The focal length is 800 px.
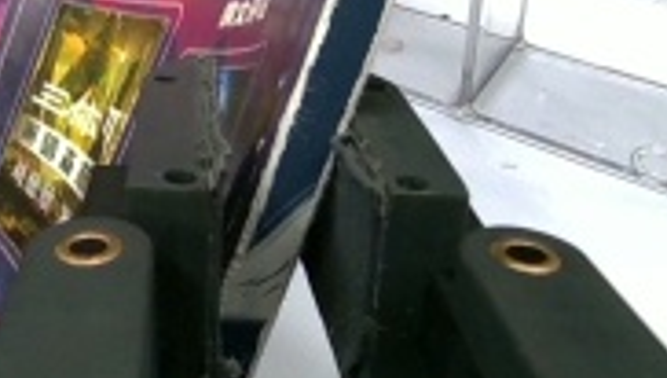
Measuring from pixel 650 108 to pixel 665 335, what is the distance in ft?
0.288

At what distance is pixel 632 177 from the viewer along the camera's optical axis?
269 millimetres

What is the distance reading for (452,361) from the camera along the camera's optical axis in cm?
8.1

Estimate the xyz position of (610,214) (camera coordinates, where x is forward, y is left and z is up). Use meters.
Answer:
(0.260, -0.082, -0.007)

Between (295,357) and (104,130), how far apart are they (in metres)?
0.096

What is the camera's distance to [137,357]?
2.33 inches

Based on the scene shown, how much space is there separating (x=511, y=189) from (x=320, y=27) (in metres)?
0.191

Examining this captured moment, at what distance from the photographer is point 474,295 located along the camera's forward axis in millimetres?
74

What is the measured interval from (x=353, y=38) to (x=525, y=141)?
20.5 cm

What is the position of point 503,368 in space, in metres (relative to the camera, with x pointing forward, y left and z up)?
(0.068, -0.013, -0.014)

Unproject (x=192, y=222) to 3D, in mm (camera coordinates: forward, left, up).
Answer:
(78, 14, -3)

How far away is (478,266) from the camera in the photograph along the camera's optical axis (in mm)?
77

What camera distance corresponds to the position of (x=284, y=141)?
0.088 meters

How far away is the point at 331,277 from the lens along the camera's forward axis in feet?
0.304

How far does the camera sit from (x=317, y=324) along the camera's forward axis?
0.769 feet

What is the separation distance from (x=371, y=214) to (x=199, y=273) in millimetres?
18

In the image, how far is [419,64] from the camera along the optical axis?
1.007 ft

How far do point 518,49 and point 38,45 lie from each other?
19.9 centimetres
